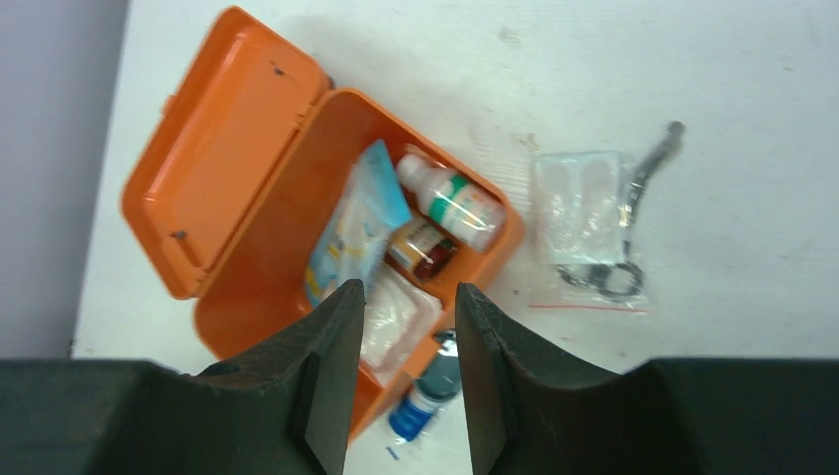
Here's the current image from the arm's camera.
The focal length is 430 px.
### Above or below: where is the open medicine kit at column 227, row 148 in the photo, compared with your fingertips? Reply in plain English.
In the photo, the open medicine kit at column 227, row 148 is above the fingertips.

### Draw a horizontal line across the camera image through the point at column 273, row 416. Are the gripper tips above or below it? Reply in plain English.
In the camera image, the gripper tips are above the point at column 273, row 416.

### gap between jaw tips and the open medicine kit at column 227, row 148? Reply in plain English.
Distance from the fingertips to the open medicine kit at column 227, row 148: 28.7 cm.

